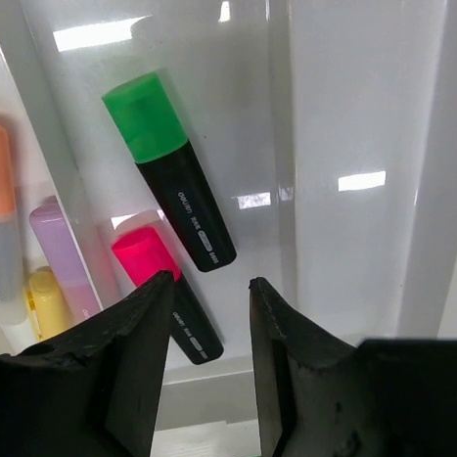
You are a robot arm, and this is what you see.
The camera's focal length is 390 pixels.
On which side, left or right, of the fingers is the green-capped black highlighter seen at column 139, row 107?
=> left
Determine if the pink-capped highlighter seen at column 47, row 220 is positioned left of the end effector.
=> yes
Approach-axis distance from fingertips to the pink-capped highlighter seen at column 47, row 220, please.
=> 40mm
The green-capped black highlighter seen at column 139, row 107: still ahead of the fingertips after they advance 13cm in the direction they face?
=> no
